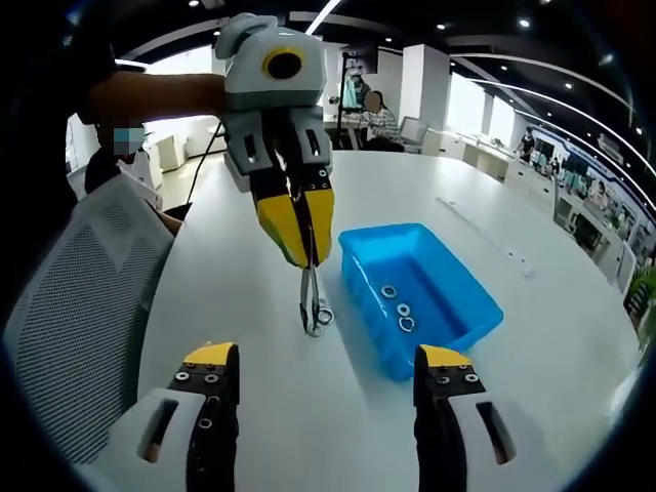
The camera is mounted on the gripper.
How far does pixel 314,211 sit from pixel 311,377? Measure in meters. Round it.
~0.14 metres
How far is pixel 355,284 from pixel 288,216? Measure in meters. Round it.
~0.12 metres
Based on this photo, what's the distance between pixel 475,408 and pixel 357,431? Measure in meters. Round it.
~0.11 metres
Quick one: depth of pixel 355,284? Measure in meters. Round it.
~0.22 metres
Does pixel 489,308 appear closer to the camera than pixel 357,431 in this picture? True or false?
false
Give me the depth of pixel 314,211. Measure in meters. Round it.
~0.14 metres
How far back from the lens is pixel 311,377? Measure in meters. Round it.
~0.16 metres
